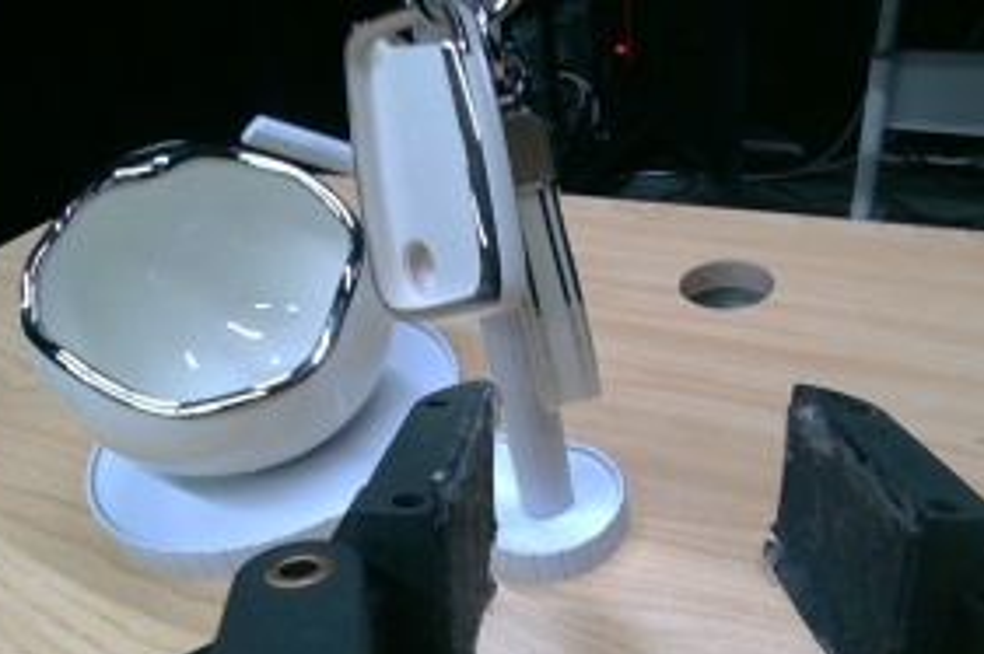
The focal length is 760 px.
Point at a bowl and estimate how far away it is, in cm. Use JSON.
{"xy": [208, 323], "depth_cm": 34.1}
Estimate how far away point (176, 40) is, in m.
1.272
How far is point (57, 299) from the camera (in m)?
0.285
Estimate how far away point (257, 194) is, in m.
0.318
